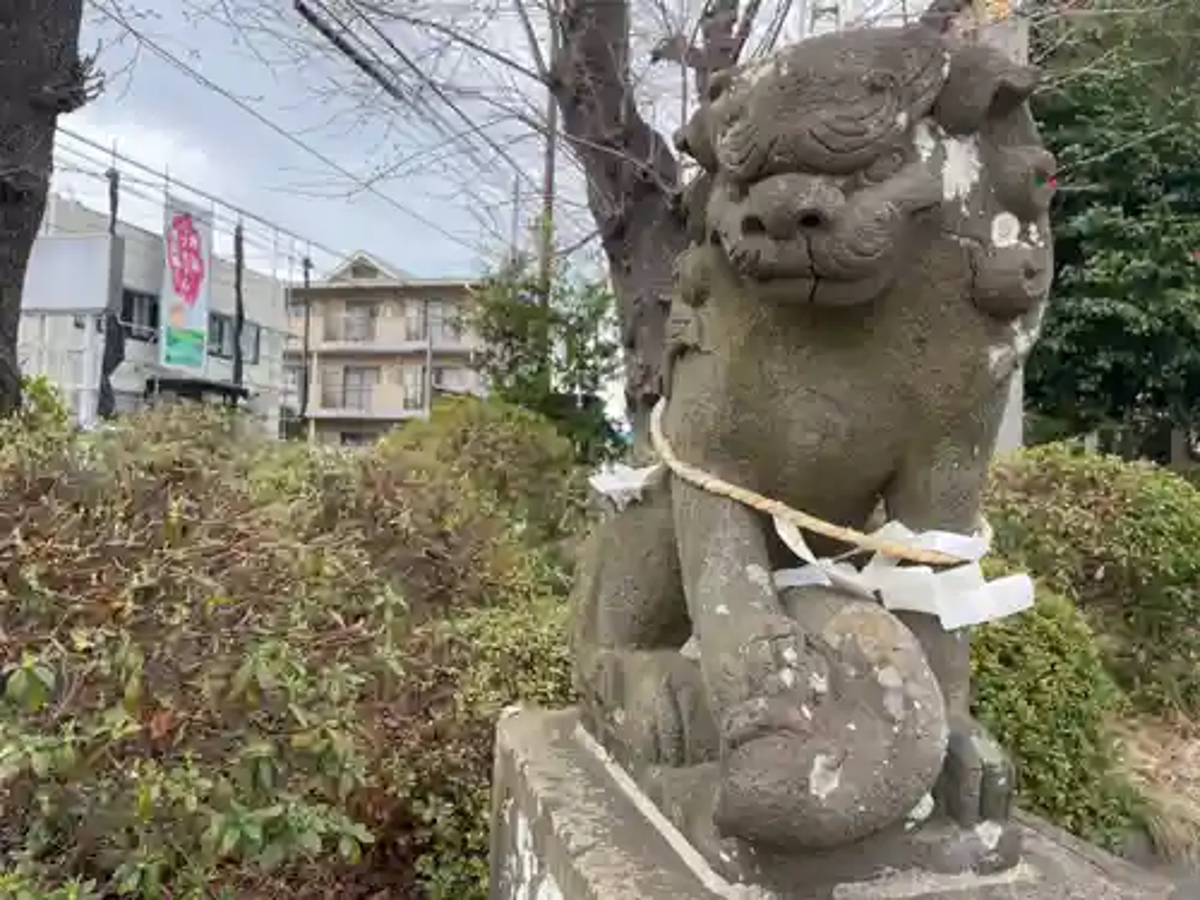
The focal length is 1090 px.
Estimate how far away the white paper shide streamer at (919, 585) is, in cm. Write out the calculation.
Opposite edges: (773, 578), (1034, 583)
Actual size ≈ 30.5 cm
Size in the image = √((1034 − 773)² + (583 − 578)²) = 261 px
Distance from the camera = focal length × actual size / size in the image = 1090 × 30.5 / 261 = 127.4 cm
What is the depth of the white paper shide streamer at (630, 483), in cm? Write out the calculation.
Opposite edges: (587, 479), (657, 481)
Actual size ≈ 10.2 cm
Size in the image = √((657 − 587)² + (481 − 479)²) = 70 px
Distance from the camera = focal length × actual size / size in the image = 1090 × 10.2 / 70 = 158.8 cm
